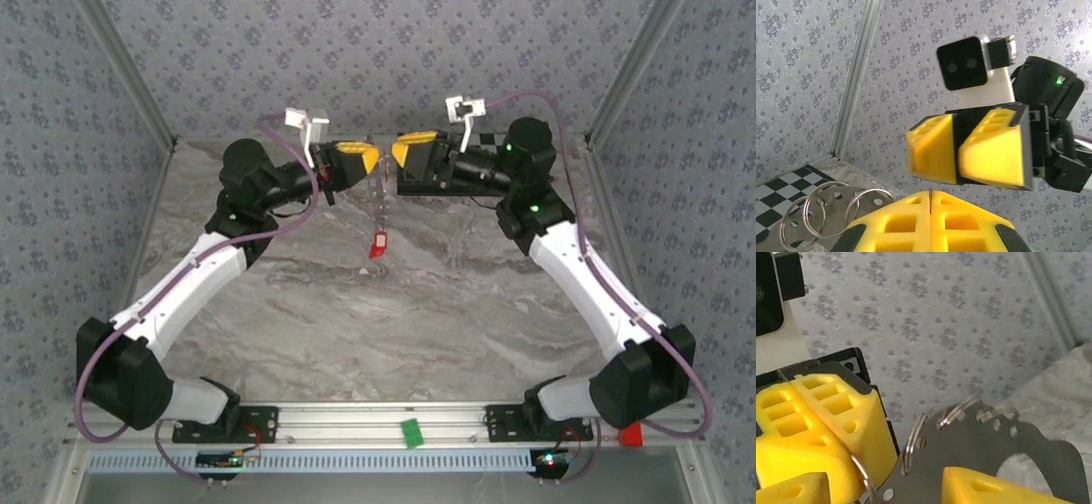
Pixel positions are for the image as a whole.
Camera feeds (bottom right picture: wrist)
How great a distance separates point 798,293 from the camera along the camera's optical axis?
18.8cm

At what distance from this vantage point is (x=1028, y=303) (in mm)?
854

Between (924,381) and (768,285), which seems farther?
(924,381)

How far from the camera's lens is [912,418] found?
2.735 feet

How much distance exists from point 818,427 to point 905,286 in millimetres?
644

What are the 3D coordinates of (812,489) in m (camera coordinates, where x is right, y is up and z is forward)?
(-0.023, -0.023, 0.080)

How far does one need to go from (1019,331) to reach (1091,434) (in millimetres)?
289

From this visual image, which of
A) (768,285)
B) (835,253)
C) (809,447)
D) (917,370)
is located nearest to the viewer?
(809,447)

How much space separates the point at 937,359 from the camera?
0.816 m

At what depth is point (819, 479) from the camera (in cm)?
8.5

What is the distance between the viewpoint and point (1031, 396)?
2.628 ft

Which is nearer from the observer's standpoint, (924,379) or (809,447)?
(809,447)

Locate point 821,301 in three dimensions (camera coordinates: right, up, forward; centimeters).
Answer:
(-18.9, 14.1, 69.5)

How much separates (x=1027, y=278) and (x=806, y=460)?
2.611ft

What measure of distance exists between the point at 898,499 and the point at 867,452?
19 mm

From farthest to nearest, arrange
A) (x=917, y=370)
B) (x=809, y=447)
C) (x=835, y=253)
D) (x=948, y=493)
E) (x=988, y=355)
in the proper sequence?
(x=988, y=355), (x=917, y=370), (x=835, y=253), (x=809, y=447), (x=948, y=493)

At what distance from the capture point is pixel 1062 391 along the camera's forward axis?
767 mm

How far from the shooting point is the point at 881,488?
127 mm

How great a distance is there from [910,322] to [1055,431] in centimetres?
32.8

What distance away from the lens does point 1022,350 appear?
2.903 ft

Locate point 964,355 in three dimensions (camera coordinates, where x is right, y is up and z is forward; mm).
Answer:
(85, 50, 836)

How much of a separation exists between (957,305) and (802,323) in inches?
12.25

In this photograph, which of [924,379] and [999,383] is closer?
[924,379]
